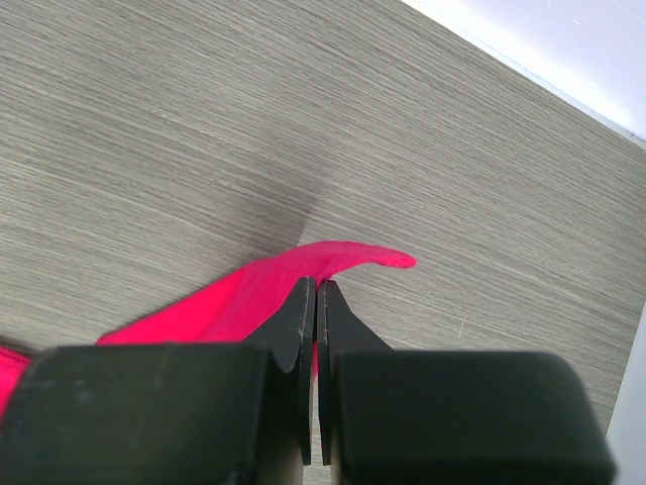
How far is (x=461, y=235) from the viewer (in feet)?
0.976

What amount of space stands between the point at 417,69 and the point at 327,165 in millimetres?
99

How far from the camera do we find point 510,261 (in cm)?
31.1

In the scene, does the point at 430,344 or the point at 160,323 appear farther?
the point at 430,344

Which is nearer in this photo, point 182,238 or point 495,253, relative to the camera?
point 182,238

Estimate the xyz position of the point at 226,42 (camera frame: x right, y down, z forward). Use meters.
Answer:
(-0.061, -0.125, 0.246)

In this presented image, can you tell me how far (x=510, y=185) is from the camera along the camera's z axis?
12.18 inches

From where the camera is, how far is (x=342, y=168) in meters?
0.269

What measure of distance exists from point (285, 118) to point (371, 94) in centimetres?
6.5

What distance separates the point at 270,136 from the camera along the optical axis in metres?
0.255

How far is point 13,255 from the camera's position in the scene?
21.5cm

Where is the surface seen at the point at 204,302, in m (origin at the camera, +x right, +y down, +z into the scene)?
(-0.073, 0.037, 0.239)

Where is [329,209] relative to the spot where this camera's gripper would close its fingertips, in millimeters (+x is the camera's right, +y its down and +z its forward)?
(6, -40, 118)

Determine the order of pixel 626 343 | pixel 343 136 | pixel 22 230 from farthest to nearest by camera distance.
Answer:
pixel 626 343, pixel 343 136, pixel 22 230

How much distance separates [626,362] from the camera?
35.0cm

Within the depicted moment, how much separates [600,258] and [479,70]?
0.629 feet

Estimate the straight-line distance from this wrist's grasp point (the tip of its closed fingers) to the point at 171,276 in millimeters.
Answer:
127

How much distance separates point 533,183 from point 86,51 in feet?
1.063

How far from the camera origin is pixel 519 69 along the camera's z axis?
30.9 centimetres

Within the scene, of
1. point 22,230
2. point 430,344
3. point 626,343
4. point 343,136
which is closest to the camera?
point 22,230

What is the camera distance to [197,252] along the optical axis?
0.243 m

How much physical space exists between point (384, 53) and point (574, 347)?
0.936ft

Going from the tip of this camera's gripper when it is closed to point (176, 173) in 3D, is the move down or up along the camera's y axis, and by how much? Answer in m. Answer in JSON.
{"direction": "up", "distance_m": 0.060}

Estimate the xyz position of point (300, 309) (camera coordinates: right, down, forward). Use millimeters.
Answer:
(-7, 19, 109)

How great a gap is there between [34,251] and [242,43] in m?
0.173

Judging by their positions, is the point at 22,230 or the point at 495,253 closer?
the point at 22,230

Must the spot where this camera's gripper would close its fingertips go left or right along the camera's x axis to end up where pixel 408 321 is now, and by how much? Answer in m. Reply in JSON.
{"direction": "right", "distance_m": 0.063}
